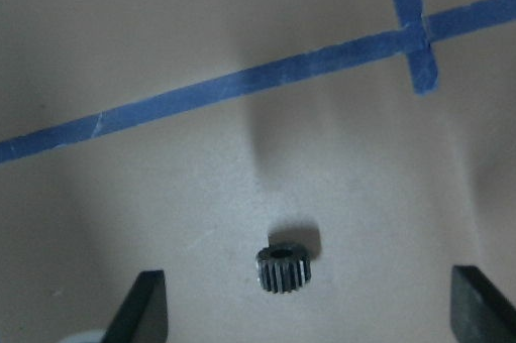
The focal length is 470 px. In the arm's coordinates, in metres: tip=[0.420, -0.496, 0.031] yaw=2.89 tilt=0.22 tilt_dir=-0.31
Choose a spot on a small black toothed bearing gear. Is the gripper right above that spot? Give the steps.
Small black toothed bearing gear: at (283, 263)
Spot straight below the gripper: (318, 239)
Gap right in the picture ≈ -0.013 m
Gap up in the picture ≈ -0.006 m
Picture right, in the arm's axes = (cos(yaw), sin(yaw)) = (cos(2.89), sin(2.89)) = (-0.969, 0.249)
Picture up, in the arm's axes = (-sin(yaw), cos(yaw)) = (-0.249, -0.969)
Move = gap right · picture right + gap up · picture up = -0.013 · (-0.969, 0.249) + (-0.006) · (-0.249, -0.969) = (0.014, 0.003) m
Goal = tip + move = (0.420, -0.496) + (0.014, 0.003) = (0.434, -0.493) m
Length of the move = √(0.014² + 0.003²) = 0.014 m
Lined up (within 0.02 m)? 0.014 < 0.02, so yes
